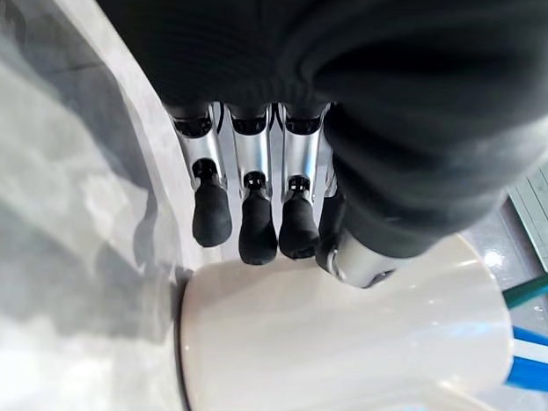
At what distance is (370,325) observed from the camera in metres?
0.14

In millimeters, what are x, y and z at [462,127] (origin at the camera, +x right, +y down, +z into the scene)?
(32, -13, 46)

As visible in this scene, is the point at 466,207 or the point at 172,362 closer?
the point at 466,207

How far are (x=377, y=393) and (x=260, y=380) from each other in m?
0.06

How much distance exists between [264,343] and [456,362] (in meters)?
0.10

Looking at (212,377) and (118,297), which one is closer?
(118,297)

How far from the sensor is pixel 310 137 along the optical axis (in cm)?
12.8

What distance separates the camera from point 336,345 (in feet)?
0.44

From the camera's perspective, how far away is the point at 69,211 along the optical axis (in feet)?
0.25

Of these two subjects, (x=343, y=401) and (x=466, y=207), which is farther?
(x=343, y=401)

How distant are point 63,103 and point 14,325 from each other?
0.207ft

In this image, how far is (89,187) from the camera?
8.9cm

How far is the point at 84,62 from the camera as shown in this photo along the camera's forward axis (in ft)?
0.34

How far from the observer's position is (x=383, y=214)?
0.07 m

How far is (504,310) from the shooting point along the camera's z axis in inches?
5.57

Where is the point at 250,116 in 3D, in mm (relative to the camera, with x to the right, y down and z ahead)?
(-10, -39, 123)

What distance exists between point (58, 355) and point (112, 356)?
2.4 cm
